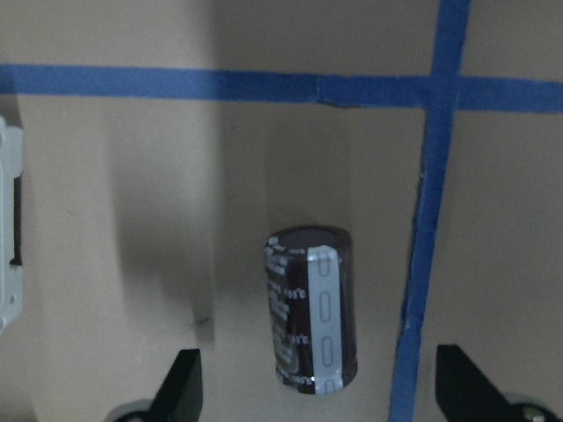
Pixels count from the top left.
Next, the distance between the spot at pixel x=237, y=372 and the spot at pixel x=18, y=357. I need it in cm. 9.3 cm
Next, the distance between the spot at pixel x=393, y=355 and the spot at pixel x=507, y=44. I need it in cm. 12.6 cm
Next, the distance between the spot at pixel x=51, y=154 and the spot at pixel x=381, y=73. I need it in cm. 12.1 cm
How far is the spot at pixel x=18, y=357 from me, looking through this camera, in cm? 17.2 cm
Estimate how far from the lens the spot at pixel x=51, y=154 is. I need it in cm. 14.8 cm
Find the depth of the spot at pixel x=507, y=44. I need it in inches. 5.4 in
